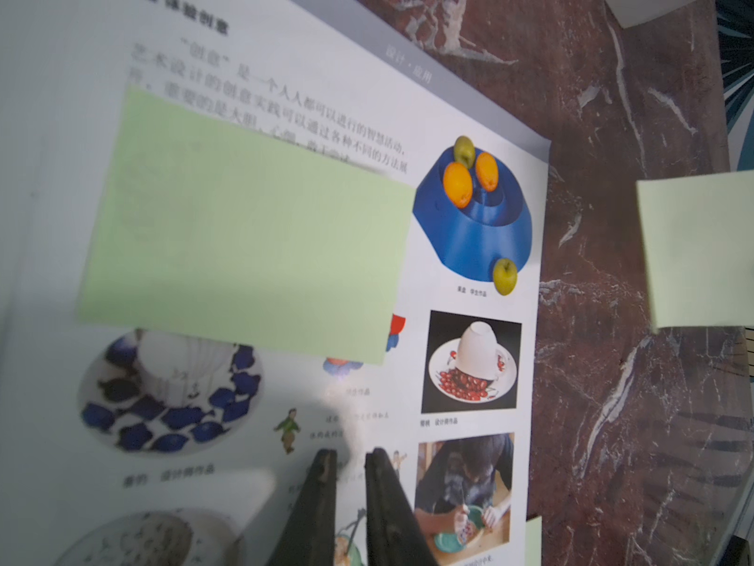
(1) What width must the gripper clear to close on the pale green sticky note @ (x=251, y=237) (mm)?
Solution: 53
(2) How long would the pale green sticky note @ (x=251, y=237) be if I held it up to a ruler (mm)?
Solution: 85
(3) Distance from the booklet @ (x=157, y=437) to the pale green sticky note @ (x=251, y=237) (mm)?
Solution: 50
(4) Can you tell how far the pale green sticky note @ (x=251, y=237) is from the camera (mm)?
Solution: 85
